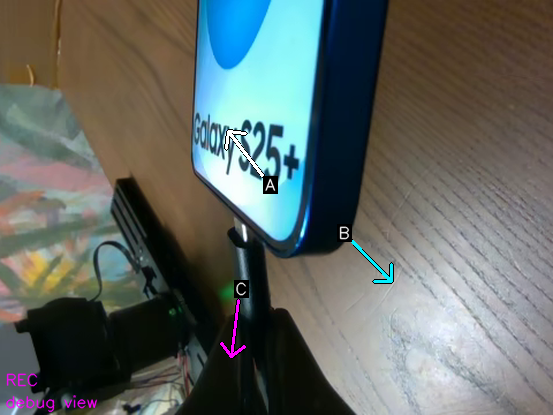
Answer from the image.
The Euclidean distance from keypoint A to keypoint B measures 18 cm.
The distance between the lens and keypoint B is 23 cm.
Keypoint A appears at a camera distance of 8 cm.
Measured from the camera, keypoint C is 7 cm away.
